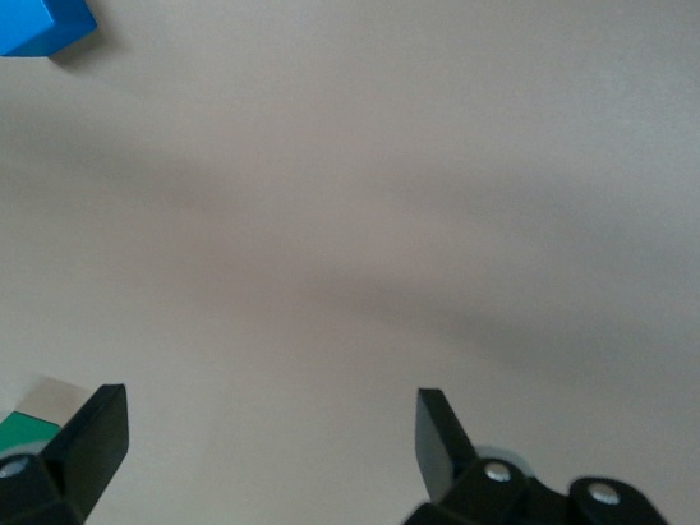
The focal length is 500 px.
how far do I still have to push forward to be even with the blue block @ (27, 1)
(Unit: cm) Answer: 16.7 centimeters
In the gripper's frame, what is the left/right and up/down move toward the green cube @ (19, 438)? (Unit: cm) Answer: 25.6 centimeters left, then 17.6 centimeters down
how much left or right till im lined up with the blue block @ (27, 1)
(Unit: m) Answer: 0.165 meters left
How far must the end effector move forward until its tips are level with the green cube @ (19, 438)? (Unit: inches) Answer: 10.8 inches
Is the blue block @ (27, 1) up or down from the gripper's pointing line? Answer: up
